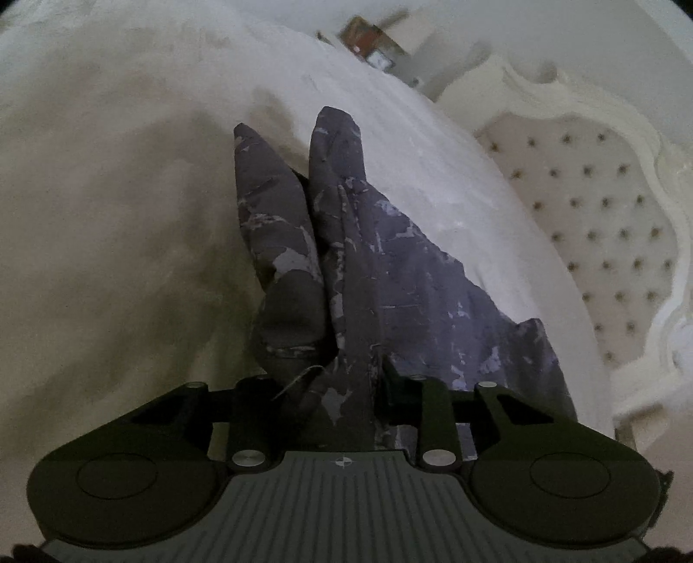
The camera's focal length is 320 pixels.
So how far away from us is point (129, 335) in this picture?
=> 12.5 centimetres
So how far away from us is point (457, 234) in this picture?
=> 55.0 centimetres
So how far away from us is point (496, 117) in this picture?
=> 119.1 centimetres
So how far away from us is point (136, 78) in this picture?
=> 17.8 centimetres
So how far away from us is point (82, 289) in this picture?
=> 11.5 centimetres
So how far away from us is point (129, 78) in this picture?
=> 17.3 centimetres
